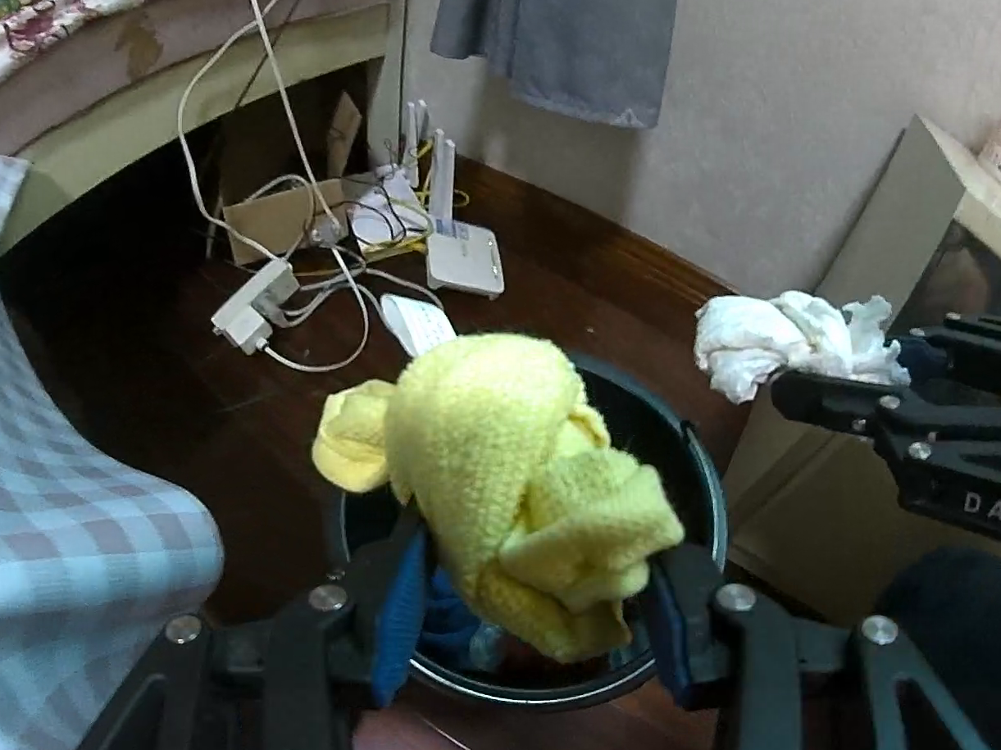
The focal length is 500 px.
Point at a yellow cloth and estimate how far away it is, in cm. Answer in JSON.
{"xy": [545, 520], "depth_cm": 9.3}
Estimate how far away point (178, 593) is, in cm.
12.9
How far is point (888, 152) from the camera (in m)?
0.458
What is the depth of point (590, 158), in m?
0.722
